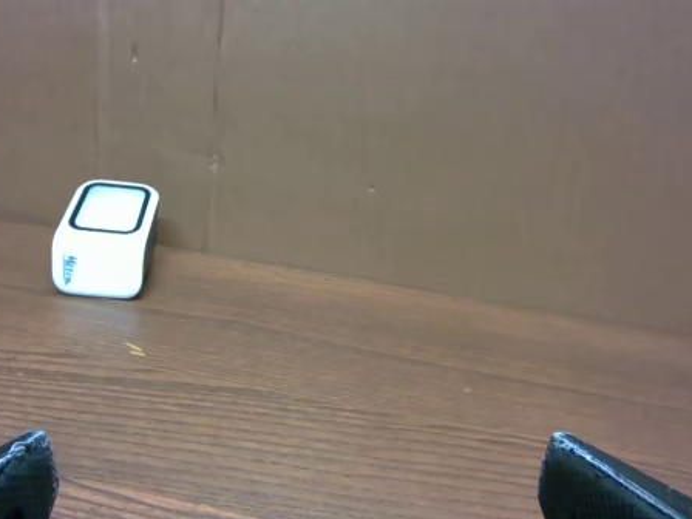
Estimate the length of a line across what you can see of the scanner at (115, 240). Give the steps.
True span ≈ 9.6 cm
Endpoints: (54, 232), (152, 245)
Apparent span = sqrt((152 - 54)^2 + (245 - 232)^2) = 99 px
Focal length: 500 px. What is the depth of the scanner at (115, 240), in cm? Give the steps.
Depth = focal length * true span / apparent span = 500 * 9.6 / 99 = 48.5 cm
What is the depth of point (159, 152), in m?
0.613
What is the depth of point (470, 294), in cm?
62.9
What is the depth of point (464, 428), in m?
0.400
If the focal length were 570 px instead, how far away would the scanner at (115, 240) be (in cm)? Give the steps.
Depth = focal length * true span / apparent span = 570 * 9.6 / 99 = 55.3 cm
